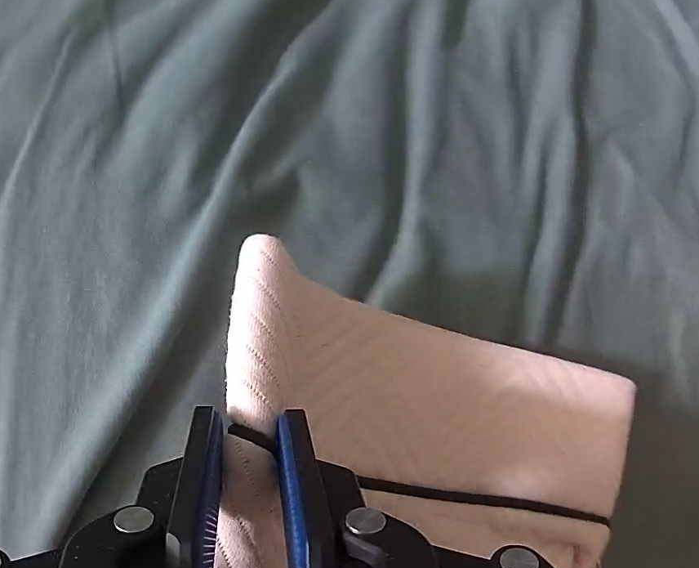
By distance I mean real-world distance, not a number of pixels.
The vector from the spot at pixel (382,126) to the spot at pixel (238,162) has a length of 6.6 cm.
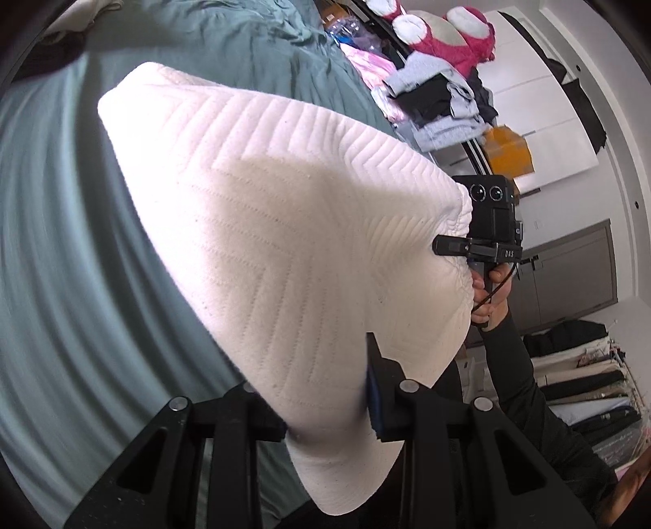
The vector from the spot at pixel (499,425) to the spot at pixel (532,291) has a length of 257.6 cm.
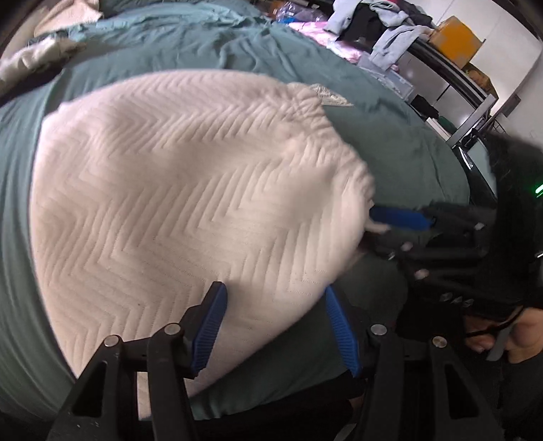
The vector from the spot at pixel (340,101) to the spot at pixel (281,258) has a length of 34.4 cm.
